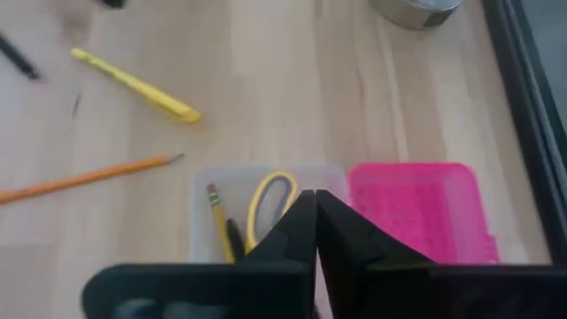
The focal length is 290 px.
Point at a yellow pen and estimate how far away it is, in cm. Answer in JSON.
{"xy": [175, 106], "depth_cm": 26.4}
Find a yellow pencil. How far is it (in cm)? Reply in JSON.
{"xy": [211, 190], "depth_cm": 26.0}
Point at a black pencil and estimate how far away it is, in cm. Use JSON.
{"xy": [24, 67], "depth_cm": 25.7}
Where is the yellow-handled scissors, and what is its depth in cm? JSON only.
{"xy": [282, 176], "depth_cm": 27.1}
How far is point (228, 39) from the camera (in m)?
0.30
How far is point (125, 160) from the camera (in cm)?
25.4
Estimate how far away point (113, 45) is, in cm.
27.8
